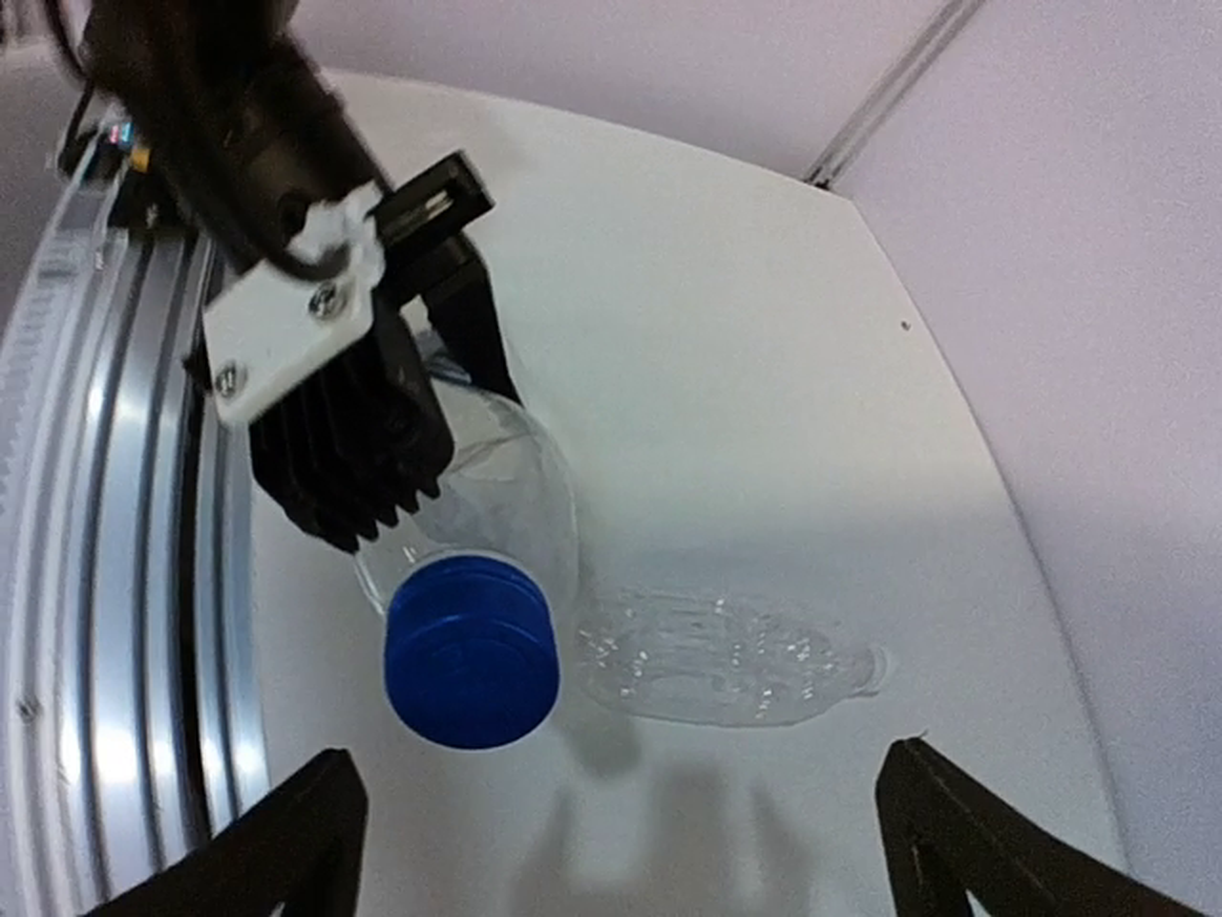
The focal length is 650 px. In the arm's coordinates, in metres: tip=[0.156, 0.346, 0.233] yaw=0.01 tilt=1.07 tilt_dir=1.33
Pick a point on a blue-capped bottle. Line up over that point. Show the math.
Blue-capped bottle: at (472, 577)
Spot straight below the gripper: (425, 816)
Offset right in the picture ≈ -0.026 m, after correcting for the viewing angle (in raw pixels, the point is right of the landing spot)
Offset up in the picture ≈ 0.033 m
Picture right, in the arm's axes = (cos(yaw), sin(yaw)) = (cos(0.01), sin(0.01)) = (1.000, 0.010)
Picture up, in the arm's axes = (-sin(yaw), cos(yaw)) = (-0.010, 1.000)
Move = offset right × picture right + offset up × picture up = -0.026 × (1.000, 0.010) + 0.033 × (-0.010, 1.000) = (-0.026, 0.033) m
Goal = tip + move = (0.156, 0.346) + (-0.026, 0.033) = (0.130, 0.379) m
Length of the move = √((-0.026)² + 0.033²) = 0.042 m
Already lined up (within 0.02 m)? 0.042 ≥ 0.02, so no
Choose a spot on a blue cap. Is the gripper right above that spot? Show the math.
Blue cap: at (472, 663)
Spot straight below the gripper: (425, 816)
Offset right in the picture ≈ -0.025 m, after correcting for the viewing angle (in raw pixels, the point is right of the landing spot)
Offset up in the picture ≈ 0.019 m
Picture right, in the arm's axes = (cos(yaw), sin(yaw)) = (cos(0.01), sin(0.01)) = (1.000, 0.010)
Picture up, in the arm's axes = (-sin(yaw), cos(yaw)) = (-0.010, 1.000)
Move = offset right × picture right + offset up × picture up = -0.025 × (1.000, 0.010) + 0.019 × (-0.010, 1.000) = (-0.025, 0.019) m
Goal = tip + move = (0.156, 0.346) + (-0.025, 0.019) = (0.131, 0.365) m
Length of the move = √((-0.025)² + 0.019²) = 0.031 m
Lined up (within 0.02 m)? 0.031 ≥ 0.02, so no
